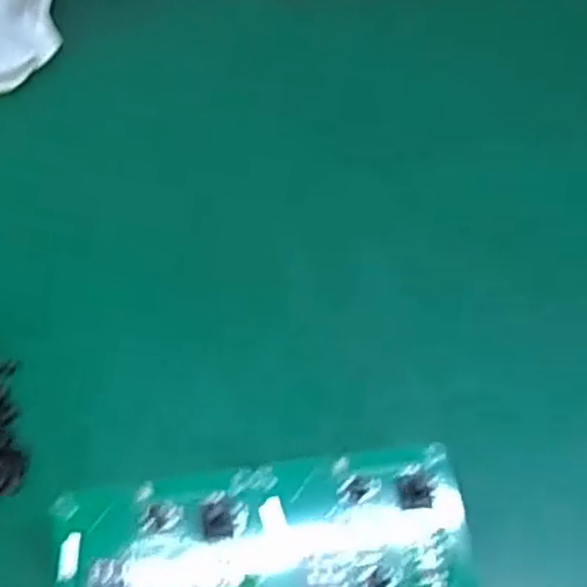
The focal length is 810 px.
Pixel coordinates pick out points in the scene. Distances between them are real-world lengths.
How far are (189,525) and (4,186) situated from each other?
38.5 centimetres

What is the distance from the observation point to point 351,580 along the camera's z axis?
39.9 cm

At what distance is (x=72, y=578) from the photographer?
15.44 inches

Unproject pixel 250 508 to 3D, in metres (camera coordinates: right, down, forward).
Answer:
(-0.022, 0.108, 0.410)

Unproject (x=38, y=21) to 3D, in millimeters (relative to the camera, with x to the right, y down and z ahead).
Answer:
(-207, -221, 633)

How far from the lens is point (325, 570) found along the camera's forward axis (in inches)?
15.76

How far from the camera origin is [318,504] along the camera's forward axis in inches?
16.42

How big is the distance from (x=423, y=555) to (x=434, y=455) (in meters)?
0.051

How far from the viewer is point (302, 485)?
42.1 cm

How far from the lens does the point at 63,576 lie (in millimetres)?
392

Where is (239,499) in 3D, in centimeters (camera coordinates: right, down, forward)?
(-2.7, 10.3, 41.1)

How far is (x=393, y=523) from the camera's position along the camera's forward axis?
16.17 inches

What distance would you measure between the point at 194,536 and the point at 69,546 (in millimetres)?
62

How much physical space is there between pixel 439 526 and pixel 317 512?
0.061 m

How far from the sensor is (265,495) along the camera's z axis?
1.355 feet

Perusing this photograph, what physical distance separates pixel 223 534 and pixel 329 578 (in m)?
0.055

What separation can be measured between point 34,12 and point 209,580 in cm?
47.3

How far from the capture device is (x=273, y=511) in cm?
41.2
